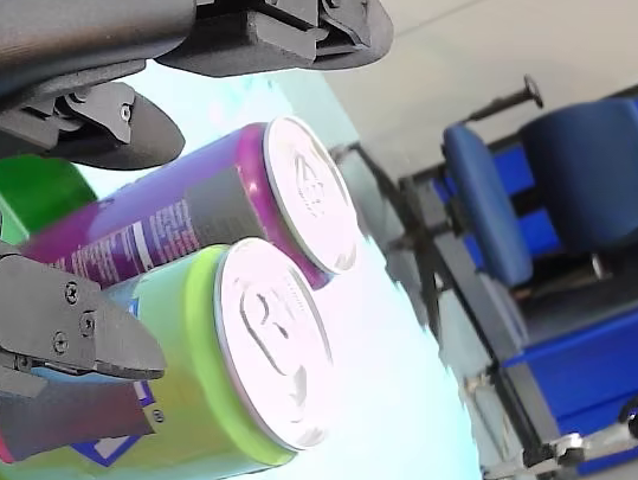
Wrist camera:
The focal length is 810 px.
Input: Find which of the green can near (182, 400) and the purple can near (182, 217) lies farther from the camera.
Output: Farther: the purple can
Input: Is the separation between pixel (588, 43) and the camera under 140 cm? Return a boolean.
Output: False
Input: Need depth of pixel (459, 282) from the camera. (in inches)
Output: It's 124 in away.
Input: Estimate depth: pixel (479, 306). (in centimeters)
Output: Somewhere near 320 cm.
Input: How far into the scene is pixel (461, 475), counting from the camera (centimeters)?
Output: The depth is 75 cm.
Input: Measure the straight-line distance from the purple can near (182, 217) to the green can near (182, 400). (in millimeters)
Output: Estimated: 79 mm.
